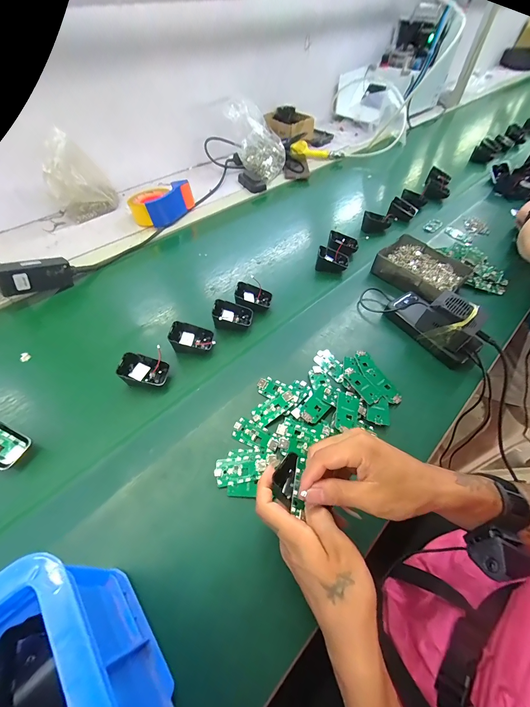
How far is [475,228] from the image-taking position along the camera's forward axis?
2.418 ft

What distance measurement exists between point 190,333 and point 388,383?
331 mm

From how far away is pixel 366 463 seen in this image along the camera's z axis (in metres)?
0.26

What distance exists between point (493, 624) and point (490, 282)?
57.7cm

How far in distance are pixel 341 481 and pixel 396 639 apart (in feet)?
0.87

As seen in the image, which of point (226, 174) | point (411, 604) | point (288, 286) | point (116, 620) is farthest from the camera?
point (226, 174)

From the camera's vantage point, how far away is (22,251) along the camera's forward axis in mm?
644

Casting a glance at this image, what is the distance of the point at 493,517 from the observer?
0.28 m

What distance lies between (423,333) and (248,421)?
33.0 cm

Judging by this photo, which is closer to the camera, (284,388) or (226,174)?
(284,388)

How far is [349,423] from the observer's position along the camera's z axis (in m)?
0.40

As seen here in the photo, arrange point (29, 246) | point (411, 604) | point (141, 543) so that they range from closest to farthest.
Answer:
point (141, 543) < point (411, 604) < point (29, 246)

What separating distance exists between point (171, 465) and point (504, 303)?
27.76 inches

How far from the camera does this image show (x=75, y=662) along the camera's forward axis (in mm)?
167

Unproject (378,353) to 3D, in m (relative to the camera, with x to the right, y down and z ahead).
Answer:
(0.192, 0.000, 0.484)

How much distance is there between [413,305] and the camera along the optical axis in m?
0.49

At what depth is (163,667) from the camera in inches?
10.10

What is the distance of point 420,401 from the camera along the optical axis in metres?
0.44

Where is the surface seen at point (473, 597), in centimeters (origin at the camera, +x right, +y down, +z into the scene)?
(26.0, 30.3, 35.7)

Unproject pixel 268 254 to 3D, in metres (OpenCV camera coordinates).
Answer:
(0.008, -0.225, 0.652)

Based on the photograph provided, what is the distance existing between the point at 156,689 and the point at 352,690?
0.17m

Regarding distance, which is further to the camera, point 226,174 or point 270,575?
point 226,174

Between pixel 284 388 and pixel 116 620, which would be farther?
pixel 284 388
